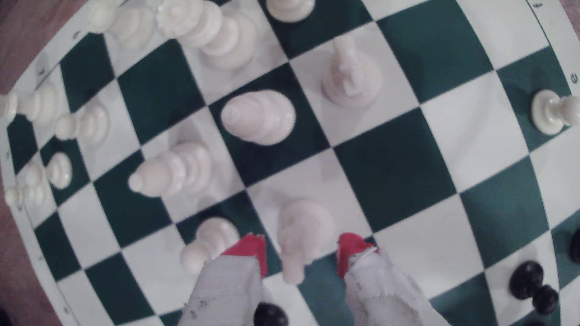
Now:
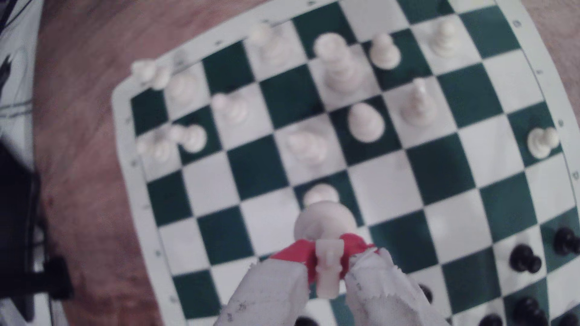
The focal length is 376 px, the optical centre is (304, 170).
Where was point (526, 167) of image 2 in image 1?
[531, 149]
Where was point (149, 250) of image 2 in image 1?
[58, 307]
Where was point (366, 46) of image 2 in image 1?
out of view
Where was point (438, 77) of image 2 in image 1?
[380, 22]
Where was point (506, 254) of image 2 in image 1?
[504, 279]
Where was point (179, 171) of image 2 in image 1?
[56, 213]
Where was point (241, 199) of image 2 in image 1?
[121, 246]
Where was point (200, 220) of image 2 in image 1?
[88, 272]
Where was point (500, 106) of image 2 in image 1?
[486, 58]
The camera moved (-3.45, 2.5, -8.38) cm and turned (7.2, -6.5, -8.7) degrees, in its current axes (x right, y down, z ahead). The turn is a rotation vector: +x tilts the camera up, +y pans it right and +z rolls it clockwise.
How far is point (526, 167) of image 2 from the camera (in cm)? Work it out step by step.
Match in image 1: (531, 149)
Lens distortion: too large to triangulate
Estimated depth: about 20.3 cm
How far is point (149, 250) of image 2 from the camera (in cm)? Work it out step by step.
Match in image 1: (58, 307)
Lens distortion: too large to triangulate
Estimated depth: about 26.4 cm
